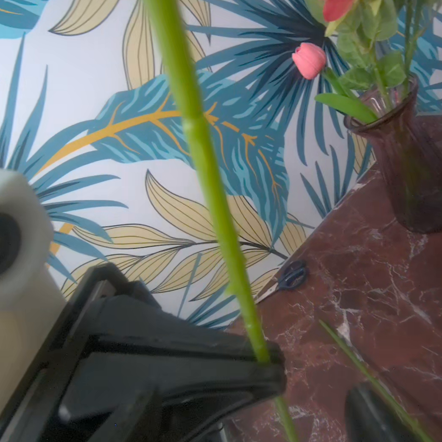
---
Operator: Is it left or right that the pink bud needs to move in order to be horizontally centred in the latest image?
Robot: left
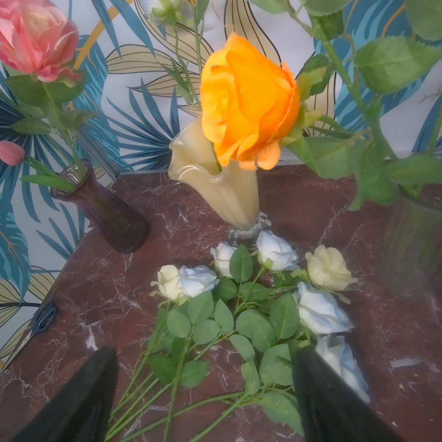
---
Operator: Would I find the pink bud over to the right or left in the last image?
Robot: left
